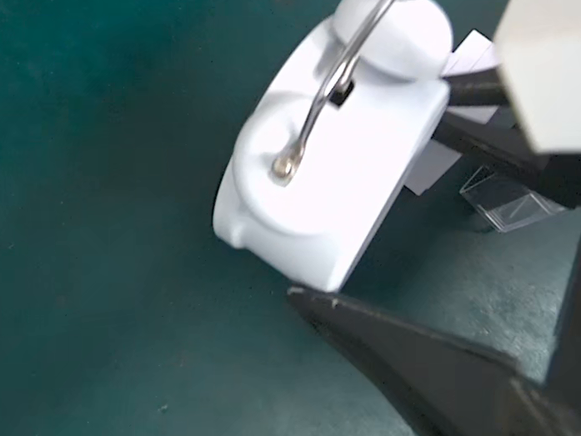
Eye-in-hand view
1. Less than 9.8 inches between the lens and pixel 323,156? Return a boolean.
true
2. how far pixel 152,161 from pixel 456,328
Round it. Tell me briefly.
Best guess: 7 inches.
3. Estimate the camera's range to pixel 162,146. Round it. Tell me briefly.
The depth is 11 inches.
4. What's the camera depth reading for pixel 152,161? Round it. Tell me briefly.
About 11 inches.
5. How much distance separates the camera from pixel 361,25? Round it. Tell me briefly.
Around 6 inches.
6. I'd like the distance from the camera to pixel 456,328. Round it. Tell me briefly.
About 12 inches.
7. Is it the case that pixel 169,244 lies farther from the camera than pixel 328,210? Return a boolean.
true
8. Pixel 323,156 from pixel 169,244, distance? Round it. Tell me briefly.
Looks like 5 inches.
